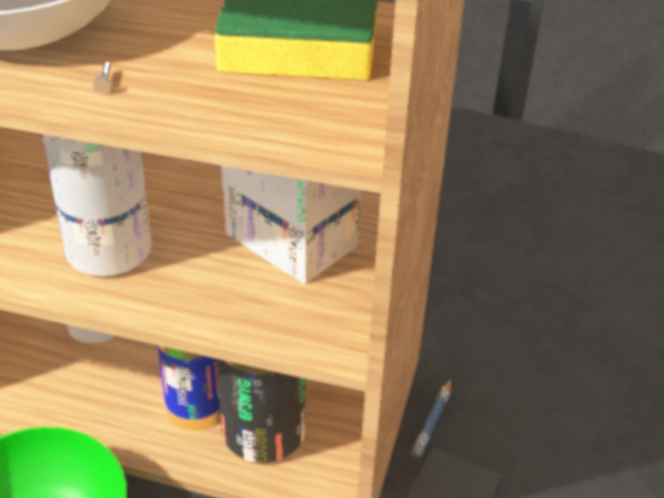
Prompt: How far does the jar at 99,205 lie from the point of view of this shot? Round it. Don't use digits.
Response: seventy-four centimetres

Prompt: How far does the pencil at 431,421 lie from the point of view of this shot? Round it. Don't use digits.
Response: ninety-two centimetres

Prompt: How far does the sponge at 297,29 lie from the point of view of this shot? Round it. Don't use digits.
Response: sixty-six centimetres

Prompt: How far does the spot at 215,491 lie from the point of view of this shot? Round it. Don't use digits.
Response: eighty-five centimetres

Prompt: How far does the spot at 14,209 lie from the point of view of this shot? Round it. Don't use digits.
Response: eighty-five centimetres

